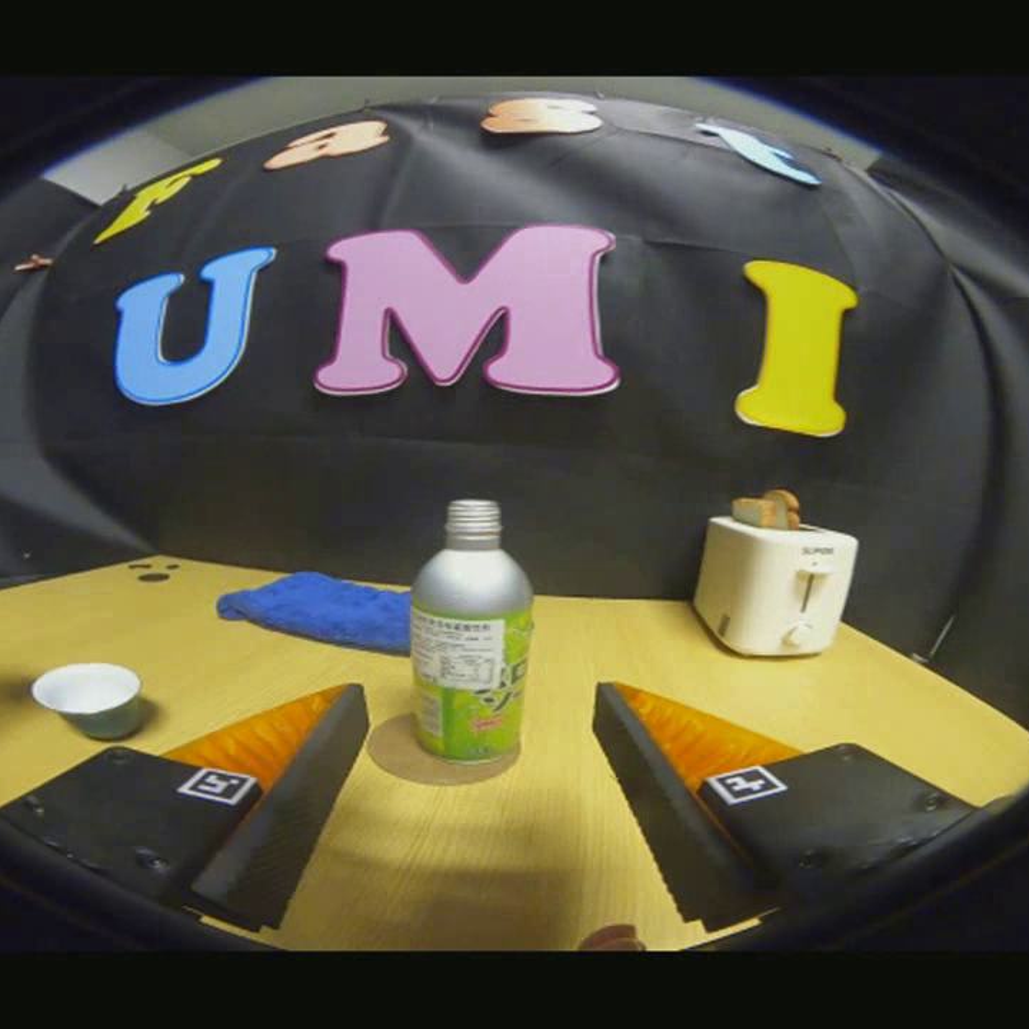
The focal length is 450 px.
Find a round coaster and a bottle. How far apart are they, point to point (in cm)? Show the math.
Round coaster: at (393, 748), depth ≈ 27.7 cm
Bottle: at (469, 598), depth ≈ 23.4 cm
Difference in the image plane ≈ 14.2 cm
Depth difference = 27.7 - 23.4 = 4.3 cm
Distance = √(difference in the image plane² + depth difference²) = √(14.2² + 4.3²) = 14.8 cm
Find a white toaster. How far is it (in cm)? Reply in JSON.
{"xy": [773, 583], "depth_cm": 40.2}
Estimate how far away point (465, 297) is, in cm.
52.4
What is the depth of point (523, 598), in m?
0.247
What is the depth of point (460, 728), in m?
0.255
